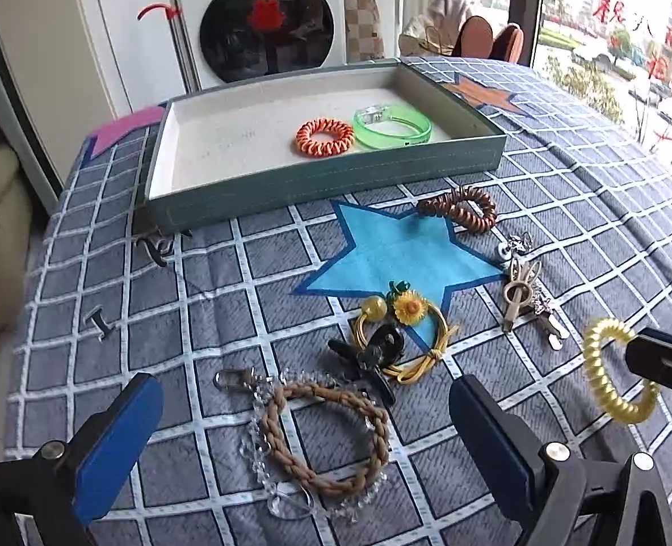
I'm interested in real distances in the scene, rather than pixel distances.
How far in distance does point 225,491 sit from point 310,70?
0.413 m

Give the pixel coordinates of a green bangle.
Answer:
(392,126)

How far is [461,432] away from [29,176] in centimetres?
124.4

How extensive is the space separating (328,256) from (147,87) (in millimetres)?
1239

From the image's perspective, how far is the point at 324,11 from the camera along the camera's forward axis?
3.397ft

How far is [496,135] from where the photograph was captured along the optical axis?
27.1cm

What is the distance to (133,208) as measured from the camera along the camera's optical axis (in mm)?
261

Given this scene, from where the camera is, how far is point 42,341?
0.175 meters

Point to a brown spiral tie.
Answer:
[460, 209]

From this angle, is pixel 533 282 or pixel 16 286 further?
pixel 16 286

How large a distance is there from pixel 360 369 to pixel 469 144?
19.6cm

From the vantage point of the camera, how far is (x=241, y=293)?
199mm

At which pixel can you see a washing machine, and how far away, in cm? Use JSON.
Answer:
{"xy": [268, 2], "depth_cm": 93.2}

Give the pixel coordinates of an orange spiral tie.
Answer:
[324, 138]

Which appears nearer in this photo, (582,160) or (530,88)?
(582,160)

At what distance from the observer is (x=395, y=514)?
0.123 metres

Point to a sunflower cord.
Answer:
(406, 314)

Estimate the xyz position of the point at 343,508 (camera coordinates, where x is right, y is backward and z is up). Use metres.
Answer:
(0.005, -0.125, -0.100)

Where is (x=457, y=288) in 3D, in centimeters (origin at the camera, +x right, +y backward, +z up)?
(7.3, -20.0, -0.9)

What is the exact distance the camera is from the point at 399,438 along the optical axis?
0.146 meters

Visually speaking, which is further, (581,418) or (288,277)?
(288,277)

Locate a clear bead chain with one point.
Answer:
(261, 450)

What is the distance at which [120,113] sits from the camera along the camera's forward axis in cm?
84.4
